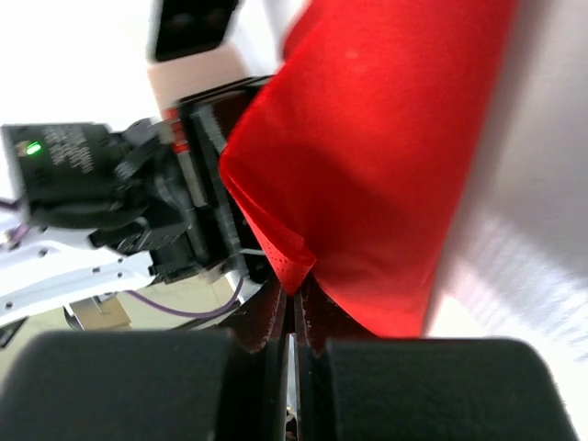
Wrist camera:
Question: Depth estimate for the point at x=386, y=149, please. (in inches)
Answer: Around 4.5 in.

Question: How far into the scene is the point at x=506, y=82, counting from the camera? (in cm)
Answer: Estimated at 9.0 cm.

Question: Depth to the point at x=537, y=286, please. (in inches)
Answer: Depth: 4.2 in.

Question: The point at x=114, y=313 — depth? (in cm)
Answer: 101.1 cm from the camera.

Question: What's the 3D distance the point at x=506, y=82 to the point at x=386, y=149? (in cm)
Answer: Approximately 3.7 cm.

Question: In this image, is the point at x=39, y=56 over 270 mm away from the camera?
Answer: Yes

